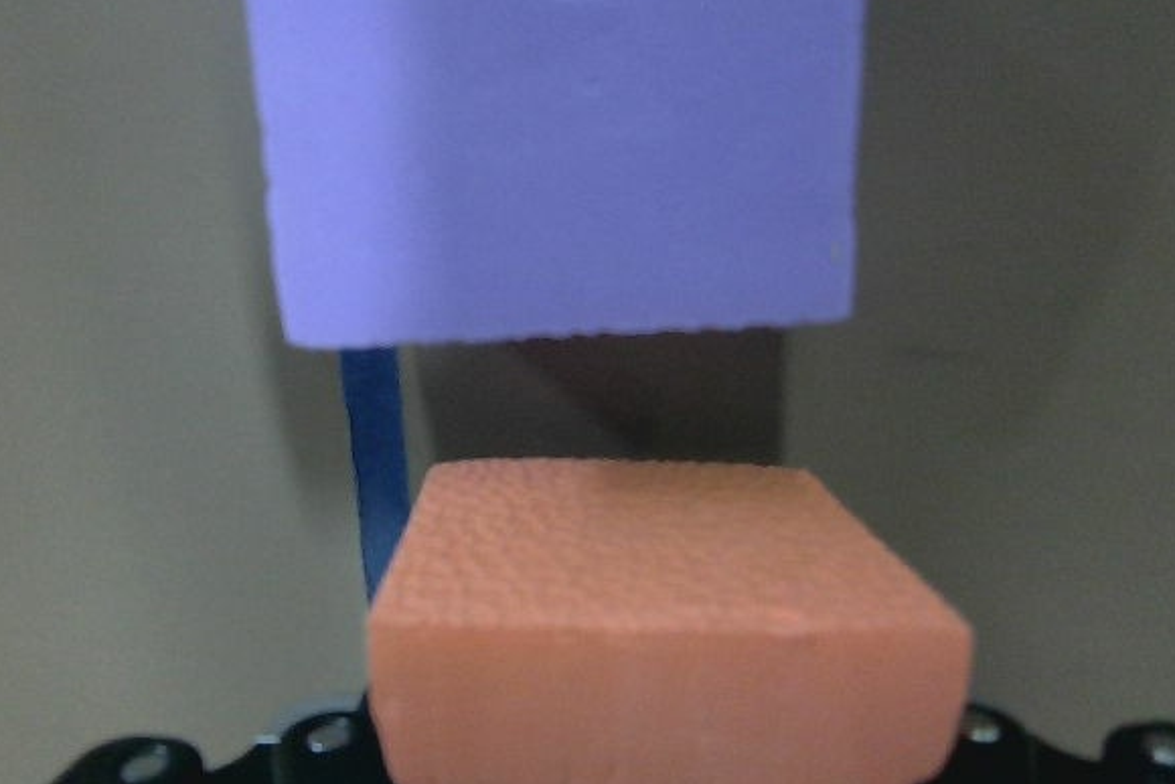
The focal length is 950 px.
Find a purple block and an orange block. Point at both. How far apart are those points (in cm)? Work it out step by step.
Purple block: at (560, 124), depth: about 9.3 cm
Orange block: at (657, 675), depth: about 9.3 cm
Difference in the image plane: about 5.5 cm
Depth difference = 9.3 - 9.3 = 0.0 cm
Total distance = sqrt(difference in the image plane^2 + depth difference^2) = sqrt(5.5^2 + 0.0^2) = 5.5 cm
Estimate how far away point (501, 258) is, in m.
0.097
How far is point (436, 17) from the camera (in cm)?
9.0
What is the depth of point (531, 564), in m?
0.107
